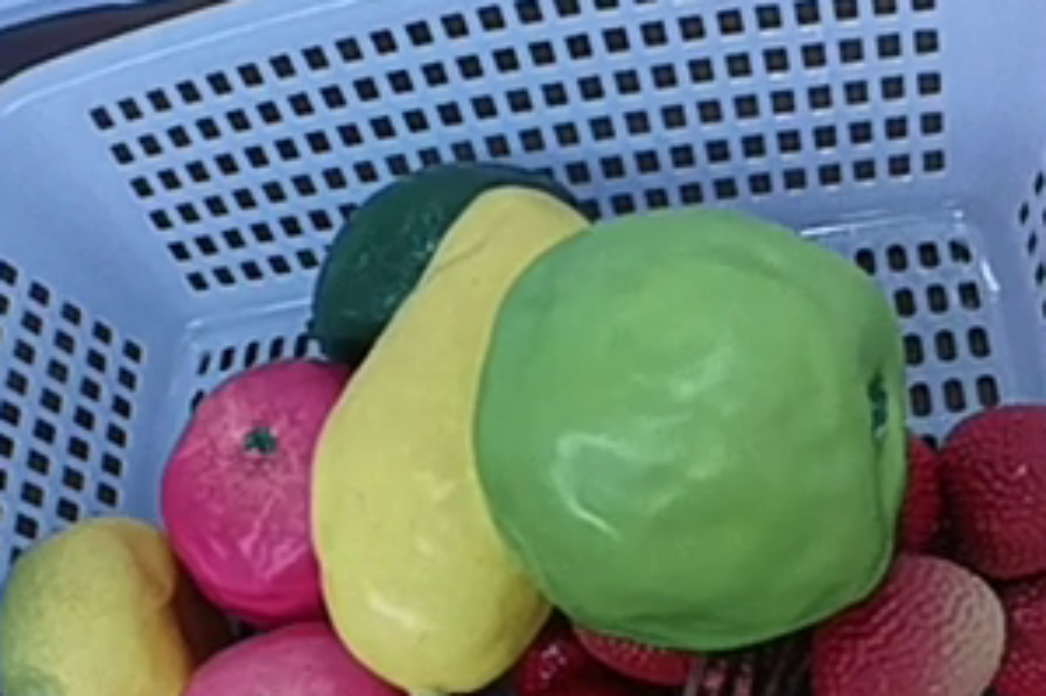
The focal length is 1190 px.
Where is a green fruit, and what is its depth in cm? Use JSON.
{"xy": [690, 389], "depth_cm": 17.7}
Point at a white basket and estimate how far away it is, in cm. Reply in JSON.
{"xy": [956, 82], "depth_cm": 31.6}
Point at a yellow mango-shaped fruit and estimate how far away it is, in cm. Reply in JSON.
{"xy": [435, 606], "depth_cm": 23.0}
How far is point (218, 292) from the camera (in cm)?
37.6
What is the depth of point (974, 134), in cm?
32.7
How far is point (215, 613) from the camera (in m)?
0.291
